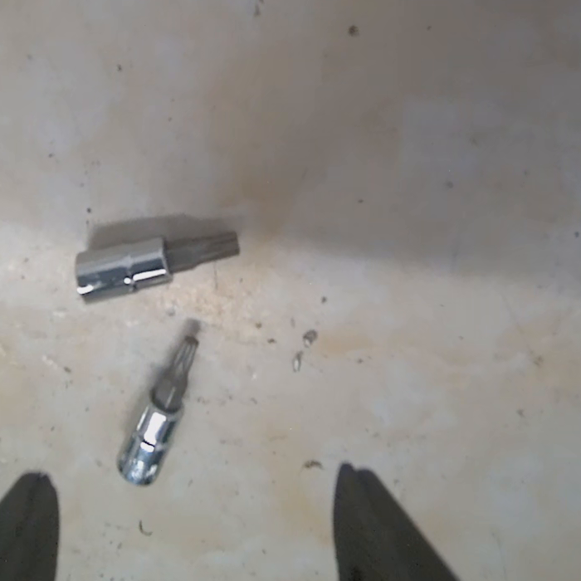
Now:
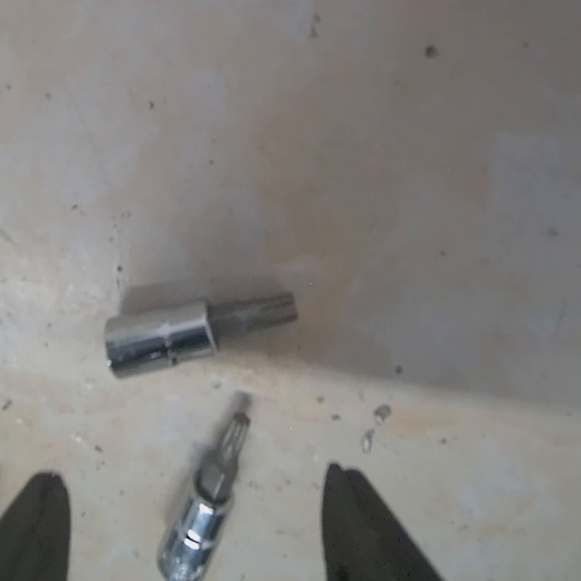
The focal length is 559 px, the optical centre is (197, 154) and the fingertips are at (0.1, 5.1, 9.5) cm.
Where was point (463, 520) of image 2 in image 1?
[375, 428]
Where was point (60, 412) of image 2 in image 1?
[33, 337]
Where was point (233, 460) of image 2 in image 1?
[183, 376]
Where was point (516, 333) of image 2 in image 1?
[419, 269]
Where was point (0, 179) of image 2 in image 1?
out of view
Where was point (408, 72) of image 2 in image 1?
[335, 47]
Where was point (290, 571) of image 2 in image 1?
[231, 475]
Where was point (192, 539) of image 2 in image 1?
[148, 442]
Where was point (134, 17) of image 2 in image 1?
out of view
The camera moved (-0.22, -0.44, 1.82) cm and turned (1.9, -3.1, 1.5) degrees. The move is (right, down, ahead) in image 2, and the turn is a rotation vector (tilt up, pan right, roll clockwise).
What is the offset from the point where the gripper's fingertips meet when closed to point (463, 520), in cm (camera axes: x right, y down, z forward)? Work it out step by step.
Same point in image 1: (375, 428)
Lens distortion: small
Without the rotation = (375, 428) rotated by (-1.9, 3.1, -1.5) degrees = (420, 452)
Shift in y = 452 − 520 = -68 px
Pixels from centre = 452 − 154 = 298 px
Depth = (focal length × move down − pixels from centre × move ahead) ÷ shift = (559 × (-0.44) − 298 × 1.82) ÷ (-68) = (-245.96 − 542.36) ÷ (-68) = -788.32 ÷ (-68) = 11.6 cm
Right of the camera ≈ 5.5 cm
Down from the camera ≈ 7.1 cm
From the fingertips = (right, down, depth) − fingertips = (5.5, 7.1, 11.6) − (0.1, 5.1, 9.5) = (5.4, 2.0, 2.1) cm
Is that point where the fingertips would close? no
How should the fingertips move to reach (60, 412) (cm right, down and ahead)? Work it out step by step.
Same point in image 1: (33, 337)
Lens distortion: small
Without the rotation = (33, 337) rotated by (-1.9, 3.1, -1.5) degrees = (69, 359)
Shift in y = 359 − 412 = -53 px
Pixels from centre = 359 − 154 = 205 px
Depth = (focal length × move down − pixels from centre × move ahead) ÷ shift = (559 × (-0.44) − 205 × 1.82) ÷ (-53) = (-245.96 − 373.1) ÷ (-53) = -619.06 ÷ (-53) = 11.7 cm
Right of the camera ≈ -2.9 cm
Down from the camera ≈ 5.0 cm
From the fingertips = (right, down, depth) − fingertips = (-2.9, 5.0, 11.7) − (0.1, 5.1, 9.5) = (-3.0, -0.1, 2.2) cm
Is that point where the fingertips would close? no
